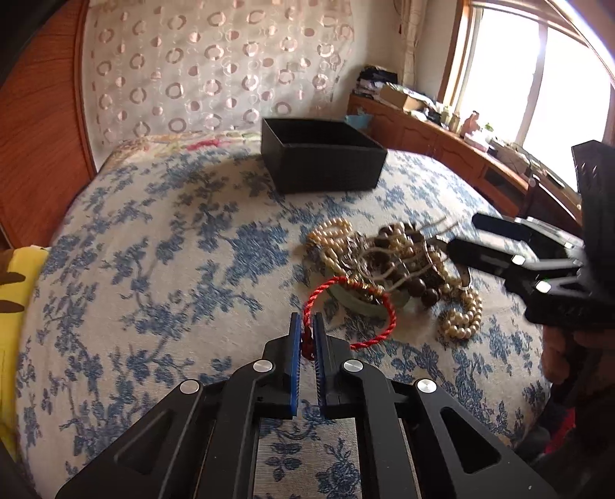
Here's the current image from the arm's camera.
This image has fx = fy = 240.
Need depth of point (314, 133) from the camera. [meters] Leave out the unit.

0.317

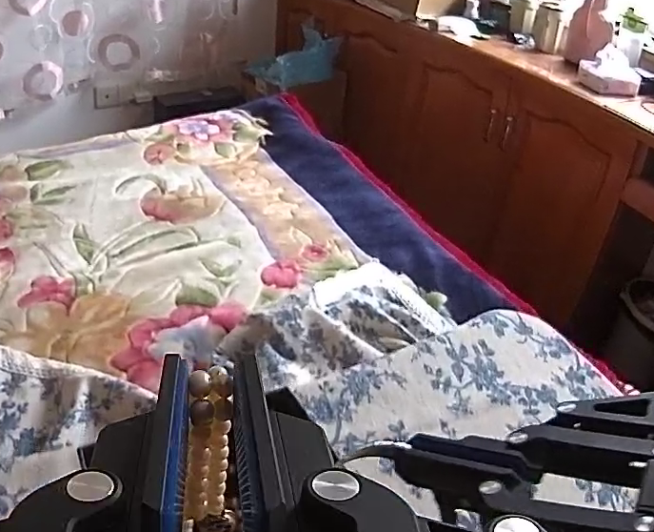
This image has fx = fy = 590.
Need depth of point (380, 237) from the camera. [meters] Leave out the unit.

1.115

